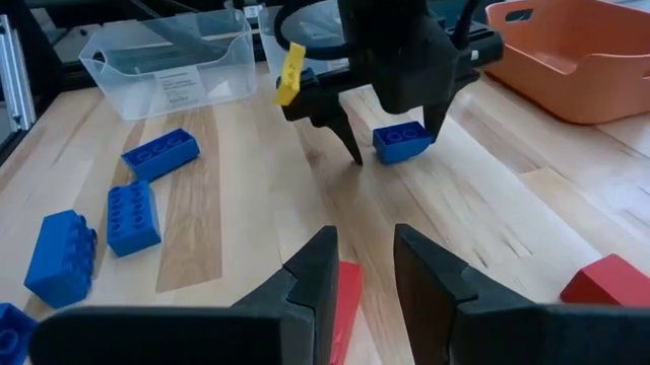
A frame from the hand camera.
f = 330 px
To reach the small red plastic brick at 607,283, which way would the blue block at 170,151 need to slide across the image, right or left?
Right.

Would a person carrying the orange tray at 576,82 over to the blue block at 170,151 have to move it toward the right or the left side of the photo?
Left.

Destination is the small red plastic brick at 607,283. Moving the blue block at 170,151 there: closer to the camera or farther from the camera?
Closer.

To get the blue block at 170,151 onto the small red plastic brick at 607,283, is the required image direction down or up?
Down.

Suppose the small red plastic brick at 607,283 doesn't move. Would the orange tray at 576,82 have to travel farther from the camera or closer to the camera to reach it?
Closer.

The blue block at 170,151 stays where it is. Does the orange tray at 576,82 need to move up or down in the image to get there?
Down.

